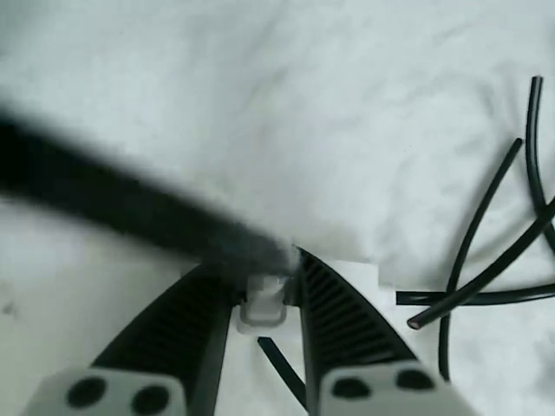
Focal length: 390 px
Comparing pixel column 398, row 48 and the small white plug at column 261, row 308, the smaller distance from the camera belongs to the small white plug at column 261, row 308.
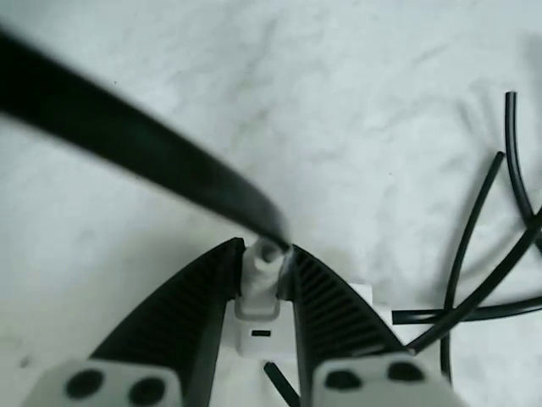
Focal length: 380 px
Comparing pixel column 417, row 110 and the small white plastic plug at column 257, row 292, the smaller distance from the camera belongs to the small white plastic plug at column 257, row 292.
